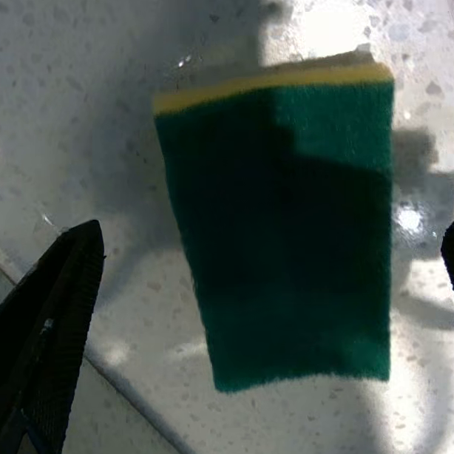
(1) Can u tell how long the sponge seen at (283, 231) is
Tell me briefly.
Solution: My estimate is 9.5 centimeters.
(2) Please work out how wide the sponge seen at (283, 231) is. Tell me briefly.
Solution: Around 5.7 centimeters across.
